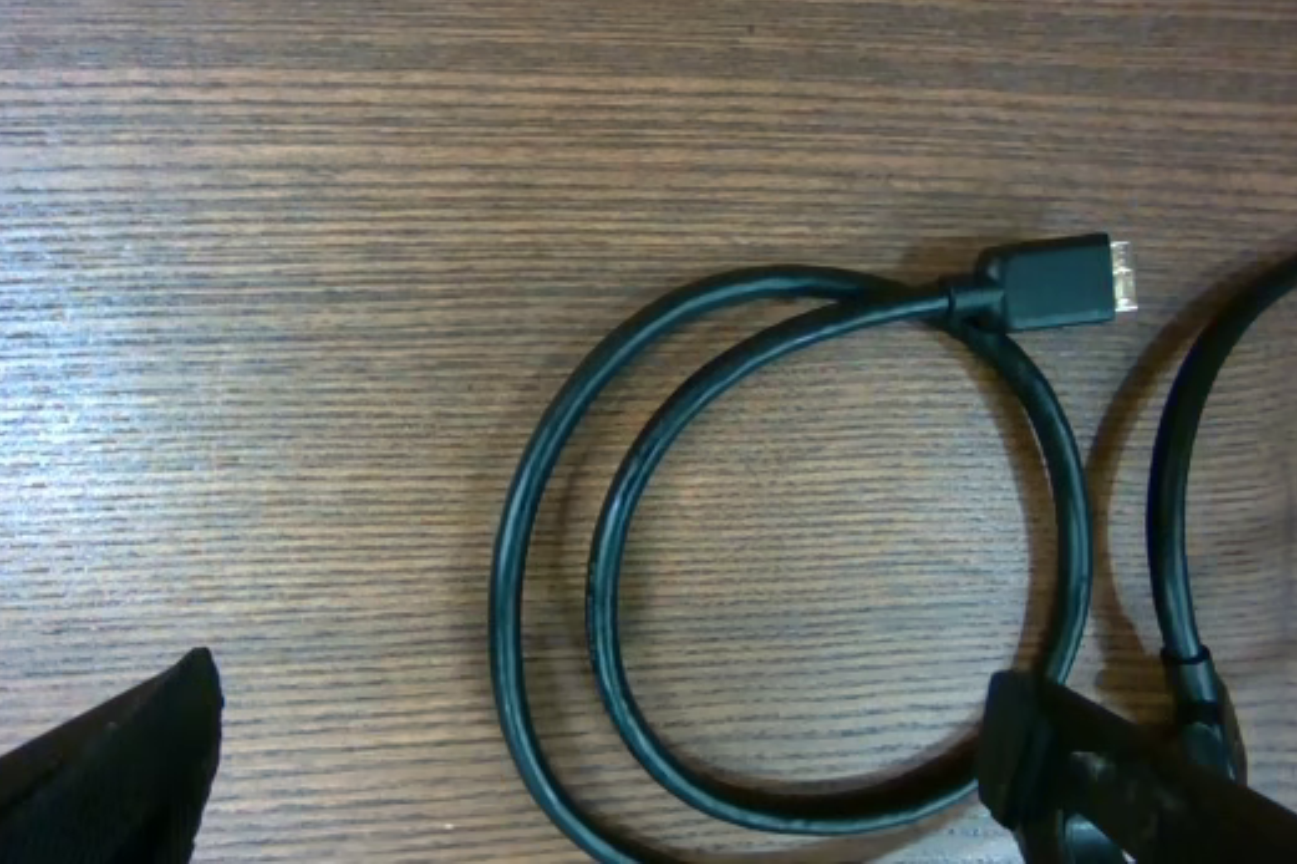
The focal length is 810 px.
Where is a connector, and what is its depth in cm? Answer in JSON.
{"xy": [1059, 277], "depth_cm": 13.8}
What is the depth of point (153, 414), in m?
0.14
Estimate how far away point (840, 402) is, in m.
0.15
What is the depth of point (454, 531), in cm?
14.2
